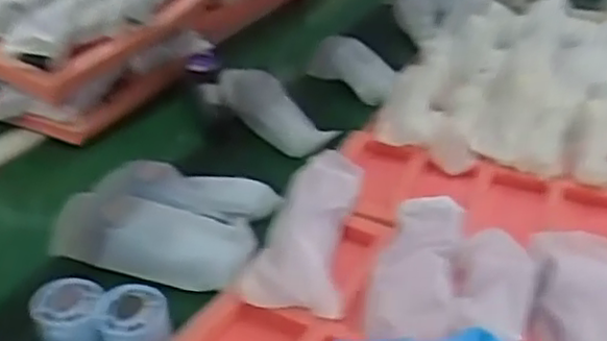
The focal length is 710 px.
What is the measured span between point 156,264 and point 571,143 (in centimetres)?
50.6

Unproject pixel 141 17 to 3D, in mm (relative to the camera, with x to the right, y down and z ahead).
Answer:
(-223, -211, 983)

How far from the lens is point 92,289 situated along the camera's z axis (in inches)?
24.00

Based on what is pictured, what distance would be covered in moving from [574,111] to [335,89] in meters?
0.353

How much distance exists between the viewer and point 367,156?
34.41 inches

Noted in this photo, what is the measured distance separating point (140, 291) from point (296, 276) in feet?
0.441

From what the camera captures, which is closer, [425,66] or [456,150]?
[456,150]

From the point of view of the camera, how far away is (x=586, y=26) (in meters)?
1.038

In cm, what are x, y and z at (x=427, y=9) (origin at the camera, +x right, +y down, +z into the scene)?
(21.6, -28.0, 123.4)

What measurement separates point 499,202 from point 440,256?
19.7 cm

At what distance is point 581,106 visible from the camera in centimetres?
88.2

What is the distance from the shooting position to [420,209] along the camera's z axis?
66.7 cm

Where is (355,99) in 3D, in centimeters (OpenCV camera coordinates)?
(7.7, -10.6, 105.9)

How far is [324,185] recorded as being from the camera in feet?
2.314

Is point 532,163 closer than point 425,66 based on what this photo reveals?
Yes

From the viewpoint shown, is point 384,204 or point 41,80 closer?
point 384,204

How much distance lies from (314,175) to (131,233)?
0.602 feet

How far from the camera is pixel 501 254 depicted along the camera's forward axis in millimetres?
633

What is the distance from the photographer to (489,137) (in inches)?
33.48

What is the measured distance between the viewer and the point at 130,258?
69.2 cm

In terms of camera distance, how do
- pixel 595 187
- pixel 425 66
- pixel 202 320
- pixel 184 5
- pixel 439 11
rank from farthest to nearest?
pixel 439 11 > pixel 184 5 > pixel 425 66 > pixel 595 187 > pixel 202 320

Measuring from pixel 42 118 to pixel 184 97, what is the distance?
0.188 m

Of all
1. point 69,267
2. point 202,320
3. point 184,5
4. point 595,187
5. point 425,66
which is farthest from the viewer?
point 184,5
